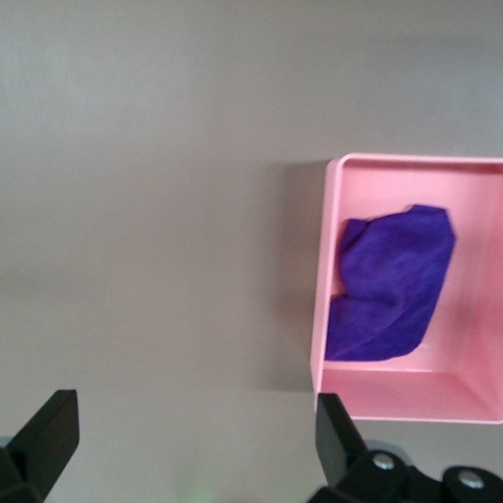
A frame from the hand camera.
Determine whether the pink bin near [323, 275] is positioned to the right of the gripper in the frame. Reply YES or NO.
YES
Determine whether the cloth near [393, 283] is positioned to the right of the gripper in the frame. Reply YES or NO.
YES
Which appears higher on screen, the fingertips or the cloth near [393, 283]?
the cloth near [393, 283]
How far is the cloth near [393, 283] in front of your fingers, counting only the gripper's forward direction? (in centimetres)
36.0 centimetres
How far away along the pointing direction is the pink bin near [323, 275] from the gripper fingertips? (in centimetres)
34.0 centimetres
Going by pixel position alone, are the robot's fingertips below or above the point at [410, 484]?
above
